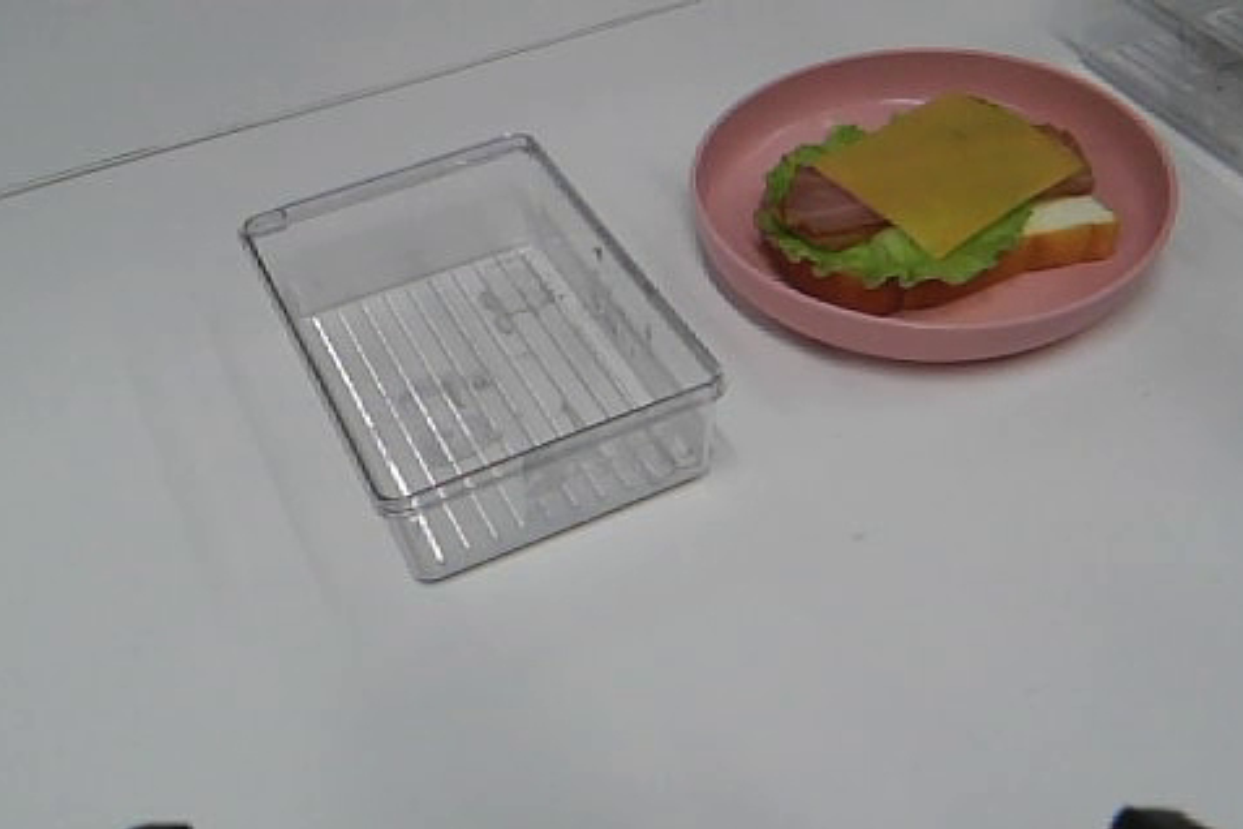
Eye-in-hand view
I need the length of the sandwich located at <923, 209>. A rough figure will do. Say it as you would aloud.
Fourteen centimetres.
